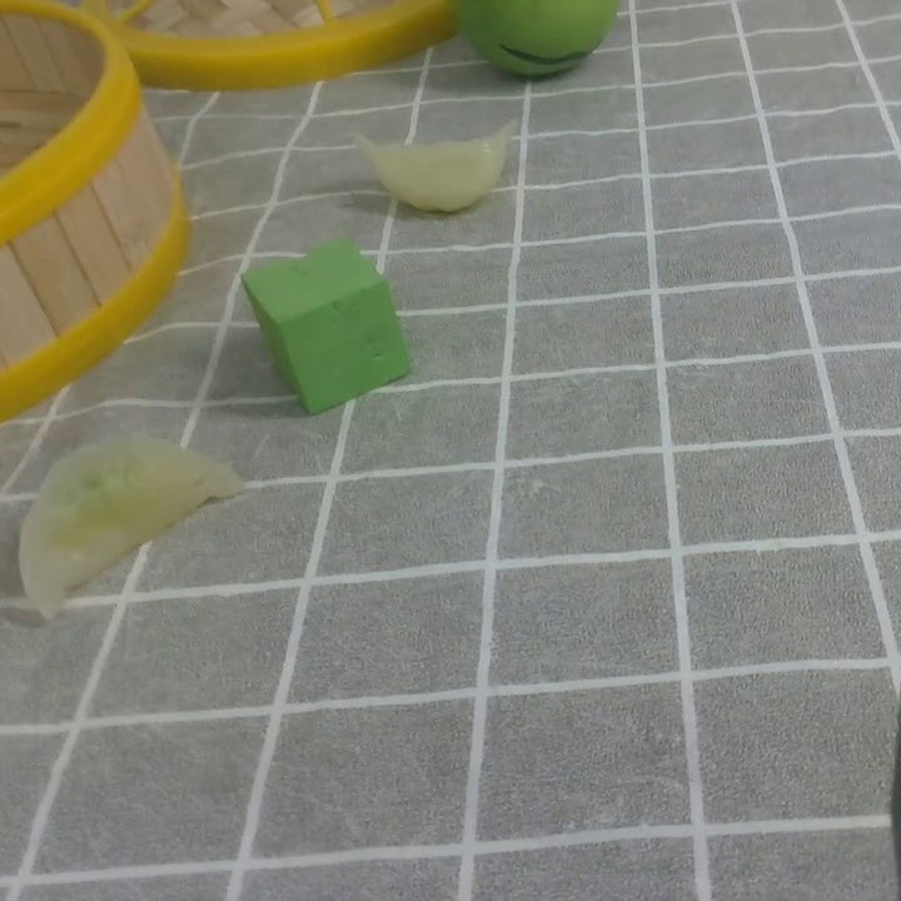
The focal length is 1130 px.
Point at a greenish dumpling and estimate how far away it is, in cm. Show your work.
Pixel: (103, 506)
Edges: (74, 451), (138, 547)
Size in pixels = √((138 − 74)² + (547 − 451)²) = 115 px
Physical size ≈ 3.1 cm
Depth = focal length × physical size ÷ size in pixels = 1130 × 3.1 ÷ 115 = 30.5 cm
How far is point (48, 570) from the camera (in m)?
0.30
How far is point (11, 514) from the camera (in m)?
0.33
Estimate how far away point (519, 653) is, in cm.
28.0
